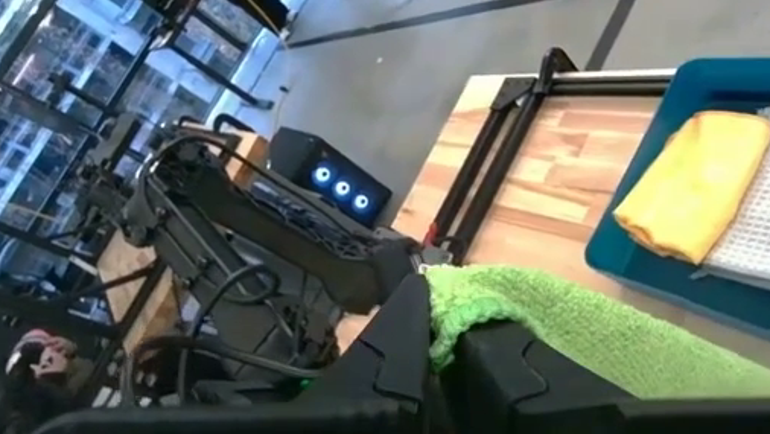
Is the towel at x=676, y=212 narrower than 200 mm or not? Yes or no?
Yes.
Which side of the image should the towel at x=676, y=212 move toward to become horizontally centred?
left
